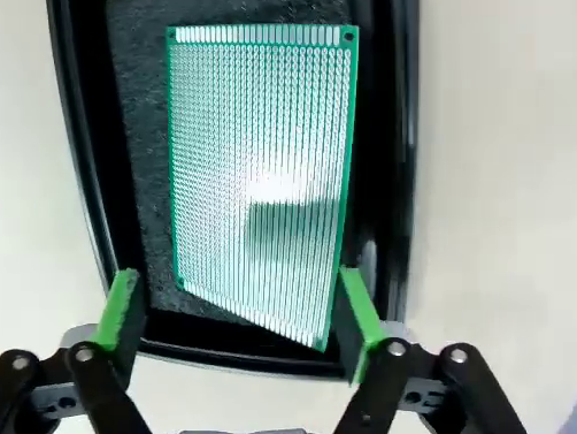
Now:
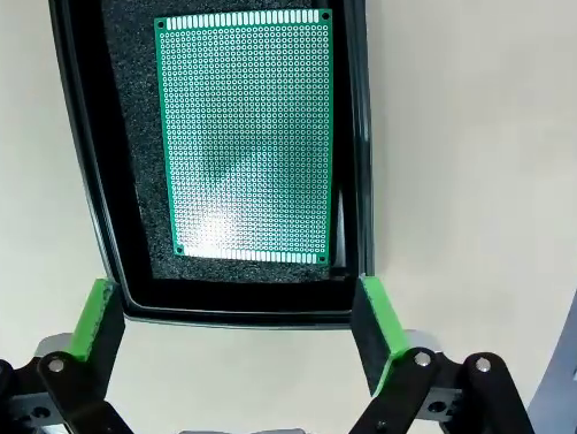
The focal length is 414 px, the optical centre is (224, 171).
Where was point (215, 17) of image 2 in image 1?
[233, 31]
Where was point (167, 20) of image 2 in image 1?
[177, 30]
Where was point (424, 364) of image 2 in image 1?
on the gripper
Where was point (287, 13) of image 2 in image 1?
[319, 31]
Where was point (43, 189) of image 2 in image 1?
[41, 201]
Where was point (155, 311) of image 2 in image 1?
[152, 343]
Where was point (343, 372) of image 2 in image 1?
hidden
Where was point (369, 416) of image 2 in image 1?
on the gripper
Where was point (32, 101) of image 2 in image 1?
[33, 107]
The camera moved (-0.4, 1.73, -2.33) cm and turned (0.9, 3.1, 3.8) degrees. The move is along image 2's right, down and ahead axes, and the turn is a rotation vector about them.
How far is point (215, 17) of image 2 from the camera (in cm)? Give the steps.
Match in image 1: (233, 31)
Lens distortion: too large to triangulate
Depth ≈ 17.7 cm
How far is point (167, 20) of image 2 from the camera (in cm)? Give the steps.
Match in image 1: (177, 30)
Lens distortion: too large to triangulate
Depth ≈ 18.2 cm
